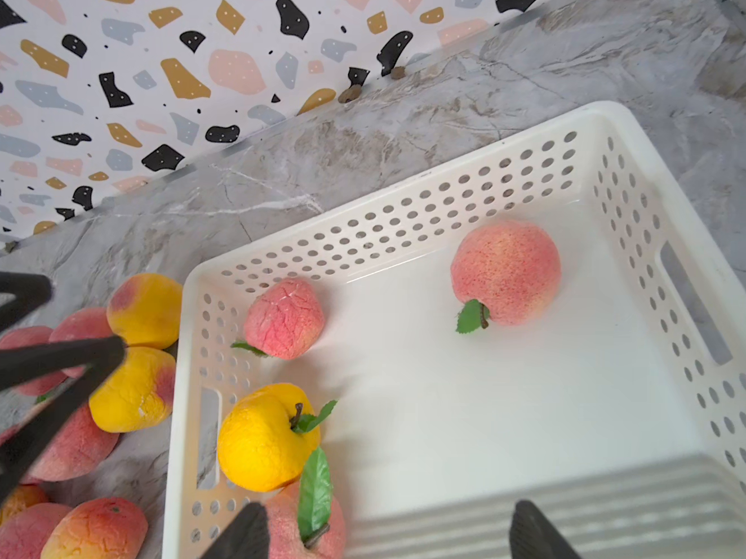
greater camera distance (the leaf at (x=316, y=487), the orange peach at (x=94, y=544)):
the orange peach
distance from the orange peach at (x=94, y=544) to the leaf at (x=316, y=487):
18.9 cm
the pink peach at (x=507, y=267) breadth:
6.8 cm
